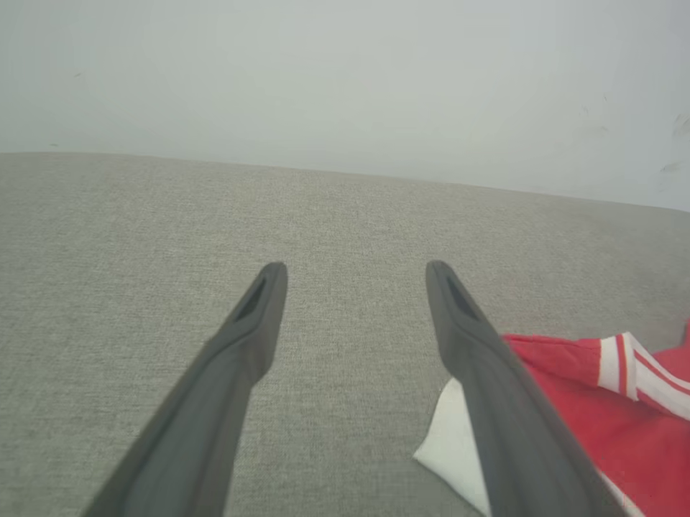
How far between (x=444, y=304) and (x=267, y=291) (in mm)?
45

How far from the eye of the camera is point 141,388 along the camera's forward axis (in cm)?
18.4

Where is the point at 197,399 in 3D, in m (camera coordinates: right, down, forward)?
(-0.026, 0.025, 0.064)

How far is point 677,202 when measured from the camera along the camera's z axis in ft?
2.284

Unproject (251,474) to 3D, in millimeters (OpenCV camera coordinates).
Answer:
(-42, 97, 161)

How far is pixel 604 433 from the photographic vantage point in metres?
0.187

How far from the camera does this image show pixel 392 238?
0.311 meters

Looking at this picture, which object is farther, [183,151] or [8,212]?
[183,151]

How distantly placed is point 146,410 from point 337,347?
10.1 cm

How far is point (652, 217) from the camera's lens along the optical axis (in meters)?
0.460

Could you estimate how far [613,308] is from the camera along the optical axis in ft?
0.888

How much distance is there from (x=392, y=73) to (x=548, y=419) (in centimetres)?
55.9

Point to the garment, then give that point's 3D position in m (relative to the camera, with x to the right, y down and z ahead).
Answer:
(673, 423), at (0.191, 0.097, 0.185)

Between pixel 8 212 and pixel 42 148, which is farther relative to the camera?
pixel 42 148

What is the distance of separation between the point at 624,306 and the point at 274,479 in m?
0.295

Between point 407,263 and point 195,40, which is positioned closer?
point 407,263

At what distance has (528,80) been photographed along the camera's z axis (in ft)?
1.753

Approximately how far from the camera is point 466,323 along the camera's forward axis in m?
0.080
